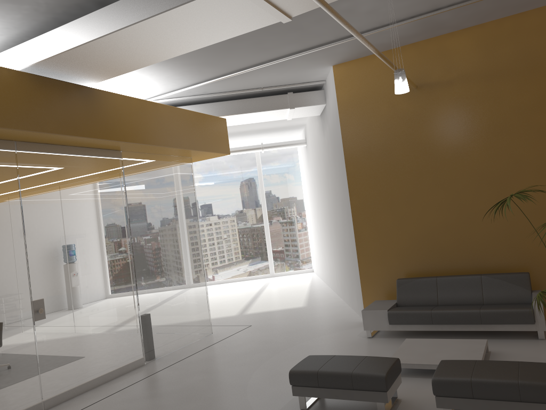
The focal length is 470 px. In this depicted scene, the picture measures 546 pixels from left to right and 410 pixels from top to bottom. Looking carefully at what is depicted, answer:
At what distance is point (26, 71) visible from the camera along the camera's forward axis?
5632 millimetres

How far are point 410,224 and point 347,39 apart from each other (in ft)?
10.2

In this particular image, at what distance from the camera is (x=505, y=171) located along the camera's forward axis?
7.08m

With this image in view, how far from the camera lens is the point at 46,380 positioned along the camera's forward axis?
577cm

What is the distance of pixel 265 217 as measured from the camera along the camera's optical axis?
16.2 metres

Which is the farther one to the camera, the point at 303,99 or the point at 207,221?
the point at 207,221

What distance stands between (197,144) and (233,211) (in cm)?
816

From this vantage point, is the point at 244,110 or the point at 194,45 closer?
the point at 194,45

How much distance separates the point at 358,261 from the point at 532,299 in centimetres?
271

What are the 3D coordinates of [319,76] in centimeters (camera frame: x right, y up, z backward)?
(86, 241, -884)

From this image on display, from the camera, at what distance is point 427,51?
7556 millimetres

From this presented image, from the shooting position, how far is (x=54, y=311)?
598 cm

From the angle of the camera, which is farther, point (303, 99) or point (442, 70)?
point (303, 99)

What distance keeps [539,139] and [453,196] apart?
1437 mm

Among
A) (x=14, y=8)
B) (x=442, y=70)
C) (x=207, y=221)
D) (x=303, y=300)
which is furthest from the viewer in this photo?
(x=207, y=221)

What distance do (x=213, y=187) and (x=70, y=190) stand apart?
32.4 ft

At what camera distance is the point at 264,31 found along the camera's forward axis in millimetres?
6442

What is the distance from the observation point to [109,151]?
279 inches

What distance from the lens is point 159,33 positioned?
4.98 meters

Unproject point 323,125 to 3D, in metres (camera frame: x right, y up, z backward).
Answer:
(1.08, 1.71, -10.17)

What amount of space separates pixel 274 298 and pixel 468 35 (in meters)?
7.28

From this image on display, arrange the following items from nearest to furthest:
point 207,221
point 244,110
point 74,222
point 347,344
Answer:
point 74,222
point 347,344
point 244,110
point 207,221

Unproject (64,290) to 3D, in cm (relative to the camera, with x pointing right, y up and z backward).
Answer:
(-271, -111, -614)
